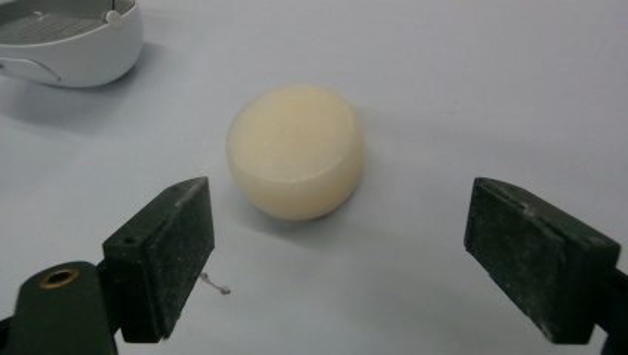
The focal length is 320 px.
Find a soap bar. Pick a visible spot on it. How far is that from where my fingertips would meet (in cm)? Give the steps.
Where the fingertips would meet: pixel (338, 196), depth ≈ 11.2 cm
Soap bar: pixel (295, 151), depth ≈ 14.1 cm
Ahead = object depth - fingertip depth = 14.1 - 11.2 = 2.9 cm
Right of the fingertips ≈ -1.7 cm
Down from the fingertips ≈ -1.8 cm
Distance = sqrt(ahead^2 + right^2 + down^2) = sqrt(2.9^2 + (-1.7)^2 + (-1.8)^2) = 3.8 cm
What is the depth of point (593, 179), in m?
0.15
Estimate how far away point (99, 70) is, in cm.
21.3
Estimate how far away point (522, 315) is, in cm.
12.9
